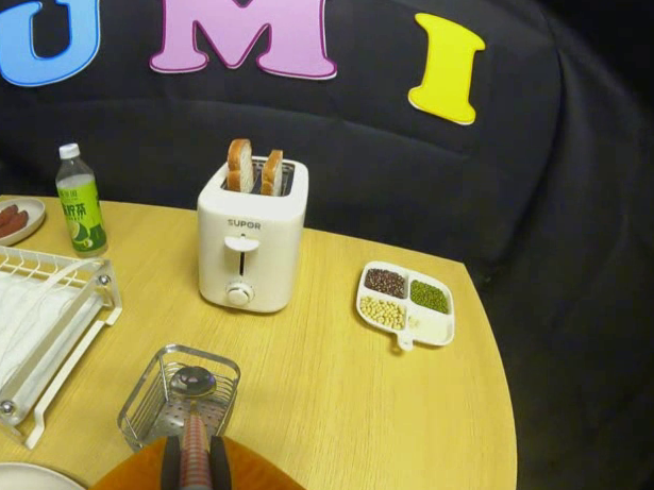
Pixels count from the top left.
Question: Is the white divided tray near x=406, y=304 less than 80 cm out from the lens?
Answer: yes

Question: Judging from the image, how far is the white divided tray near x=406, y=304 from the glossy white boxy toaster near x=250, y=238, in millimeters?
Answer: About 242 mm apart.

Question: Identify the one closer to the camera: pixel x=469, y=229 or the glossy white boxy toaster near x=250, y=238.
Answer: Looks like the glossy white boxy toaster near x=250, y=238.

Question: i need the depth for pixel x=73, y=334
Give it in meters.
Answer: Depth: 0.289 m.

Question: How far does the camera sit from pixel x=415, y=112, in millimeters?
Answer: Roughly 625 mm.

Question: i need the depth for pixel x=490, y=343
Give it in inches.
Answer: Close to 18.4 in.

